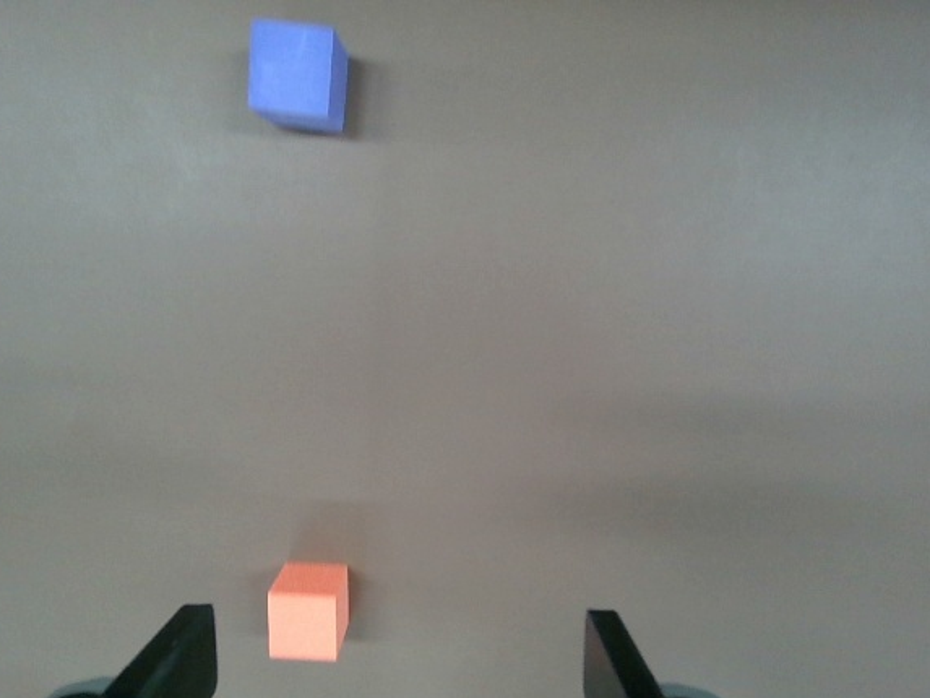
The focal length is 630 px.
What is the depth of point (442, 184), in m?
0.525
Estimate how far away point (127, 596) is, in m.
0.616
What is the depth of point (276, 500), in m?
0.591
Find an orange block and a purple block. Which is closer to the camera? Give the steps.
Orange block: at (310, 612), depth ≈ 55.5 cm
Purple block: at (297, 75), depth ≈ 45.4 cm
Compare the depths: 45.4 < 55.5
Closer to the camera: purple block
